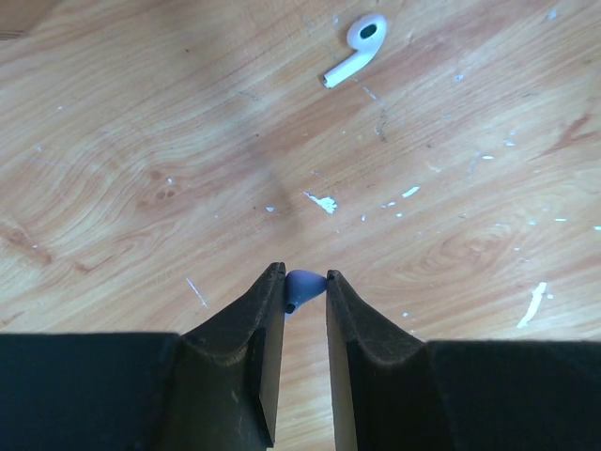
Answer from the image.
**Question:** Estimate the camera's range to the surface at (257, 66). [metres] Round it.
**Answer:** 0.15 m

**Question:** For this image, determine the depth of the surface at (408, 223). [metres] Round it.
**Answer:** 0.19 m

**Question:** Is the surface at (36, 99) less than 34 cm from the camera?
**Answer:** yes

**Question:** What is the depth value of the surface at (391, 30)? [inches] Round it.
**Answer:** 6 in

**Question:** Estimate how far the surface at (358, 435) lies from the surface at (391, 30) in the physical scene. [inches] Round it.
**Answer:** 6 in

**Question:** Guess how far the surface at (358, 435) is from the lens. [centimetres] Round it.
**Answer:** 6 cm

